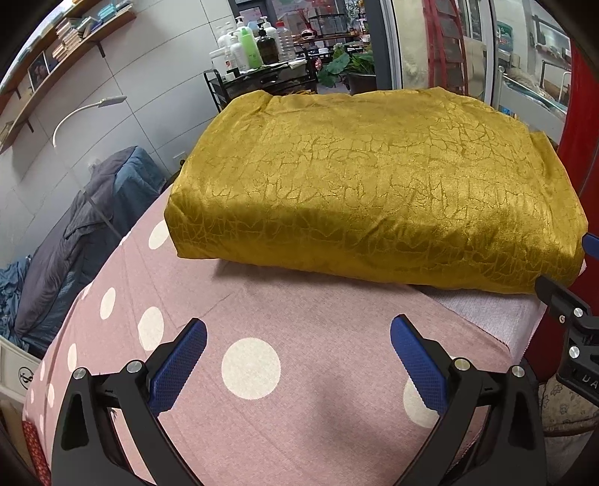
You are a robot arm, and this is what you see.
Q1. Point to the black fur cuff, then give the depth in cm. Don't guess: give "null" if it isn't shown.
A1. null

